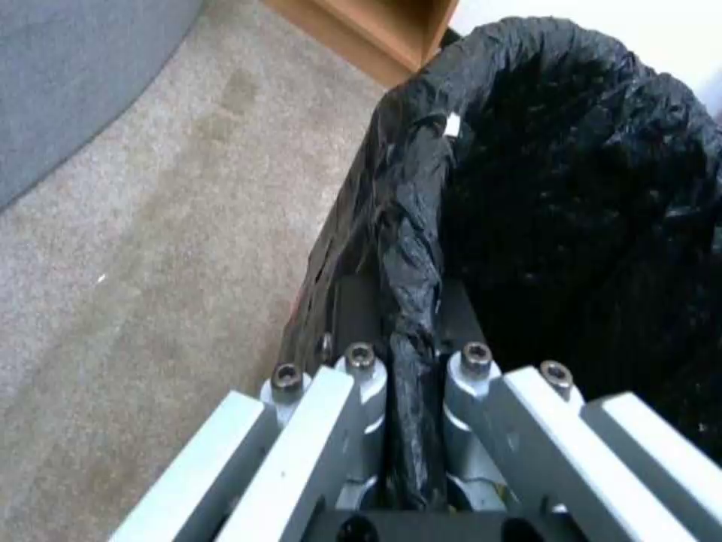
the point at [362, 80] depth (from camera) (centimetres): 77.9
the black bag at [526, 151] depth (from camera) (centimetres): 17.8
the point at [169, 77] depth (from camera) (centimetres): 54.3
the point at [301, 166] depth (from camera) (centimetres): 57.7
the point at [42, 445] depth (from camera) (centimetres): 29.3
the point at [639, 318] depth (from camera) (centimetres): 21.0
